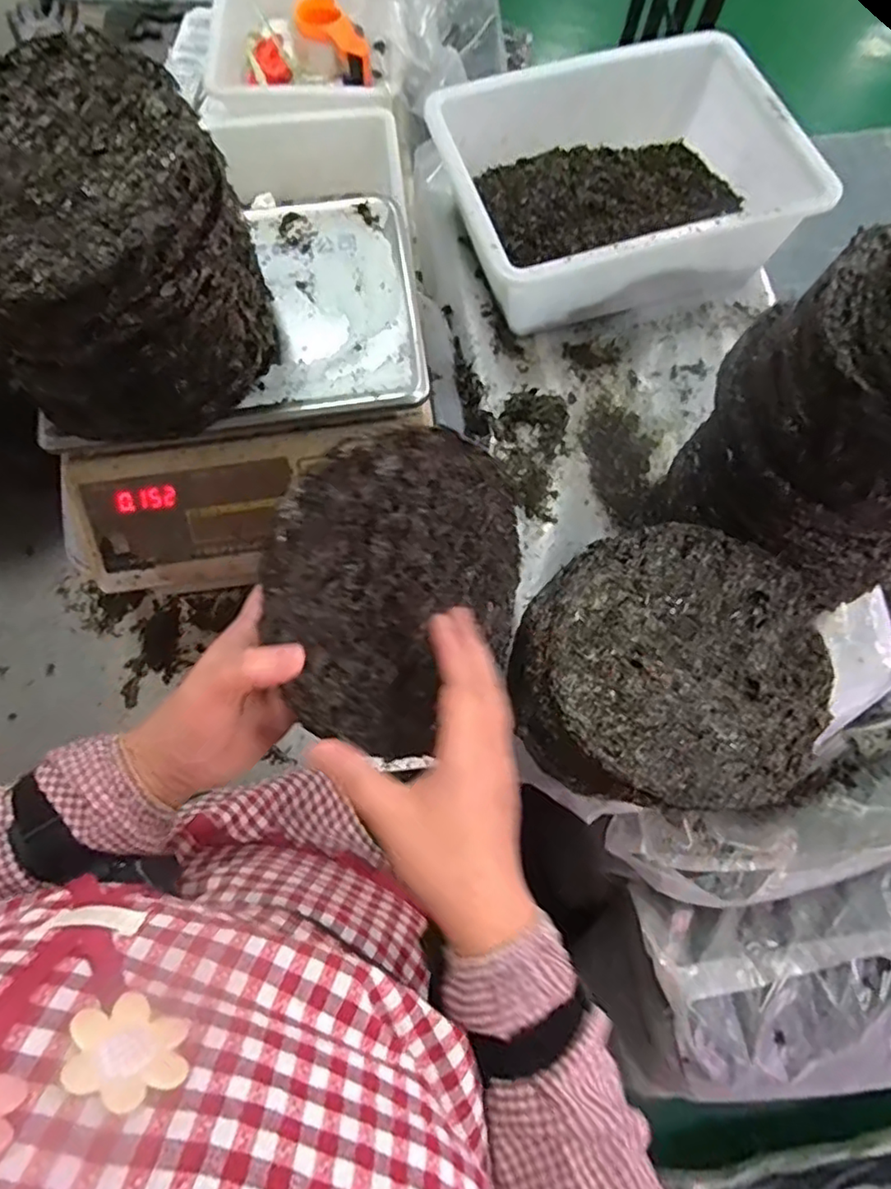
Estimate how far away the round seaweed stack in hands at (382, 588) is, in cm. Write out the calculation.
Edges: (388, 429), (388, 763)
Actual span ≈ 20.9 cm
Apparent span = 763 − 429 = 334 px
Focal length ≈ 620 px
Depth = focal length × actual span / apparent span = 620 × 20.9 / 334 = 38.8 cm
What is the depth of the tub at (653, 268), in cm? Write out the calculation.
Edges: (465, 227), (815, 146)
Actual span ≈ 39.8 cm
Apparent span = √((815 − 465)² + (227 − 146)²) = 359 px
Depth = focal length × actual span / apparent span = 620 × 39.8 / 359 = 68.7 cm
